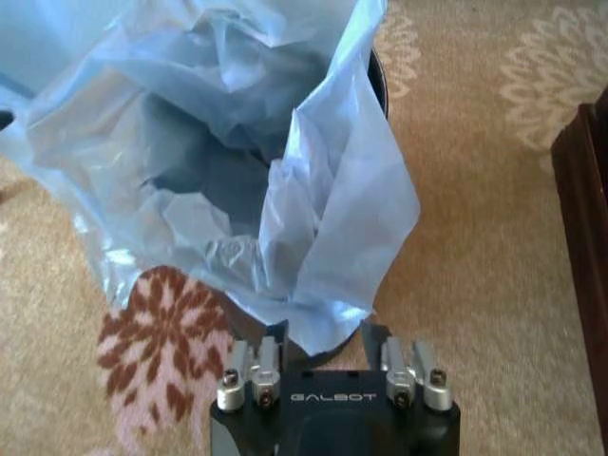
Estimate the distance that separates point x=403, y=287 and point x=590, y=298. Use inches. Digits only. 9.3
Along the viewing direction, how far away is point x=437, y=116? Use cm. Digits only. 57.4
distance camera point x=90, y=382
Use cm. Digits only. 43.3
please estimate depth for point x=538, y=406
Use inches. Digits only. 14.9
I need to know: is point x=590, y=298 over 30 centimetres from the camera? yes
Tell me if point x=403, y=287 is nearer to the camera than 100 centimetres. yes
